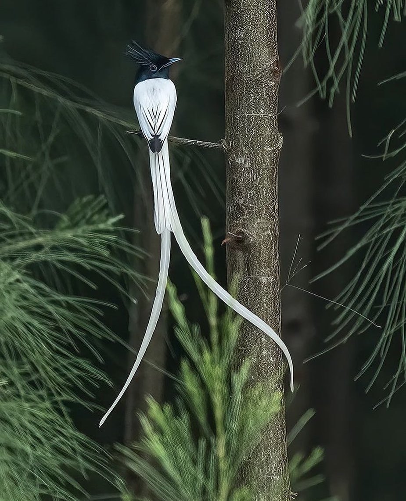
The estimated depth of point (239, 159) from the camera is 1115 mm.
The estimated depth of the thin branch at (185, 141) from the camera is 1120 mm.
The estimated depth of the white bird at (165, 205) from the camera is 1098 mm.
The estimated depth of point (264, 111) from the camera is 1111 mm.
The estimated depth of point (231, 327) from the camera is 1074 mm.
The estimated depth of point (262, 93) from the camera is 1108 mm.
